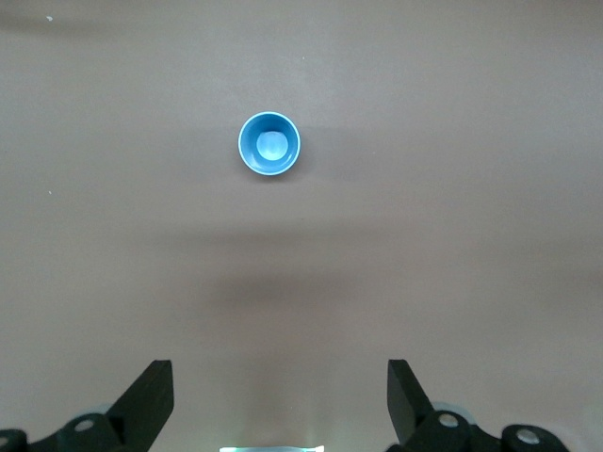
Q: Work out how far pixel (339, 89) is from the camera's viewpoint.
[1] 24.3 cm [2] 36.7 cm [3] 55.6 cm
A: 3
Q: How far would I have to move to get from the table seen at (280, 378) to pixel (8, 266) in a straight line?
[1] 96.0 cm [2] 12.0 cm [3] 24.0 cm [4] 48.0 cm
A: 4
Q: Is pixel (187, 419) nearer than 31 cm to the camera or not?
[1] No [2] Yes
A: 1
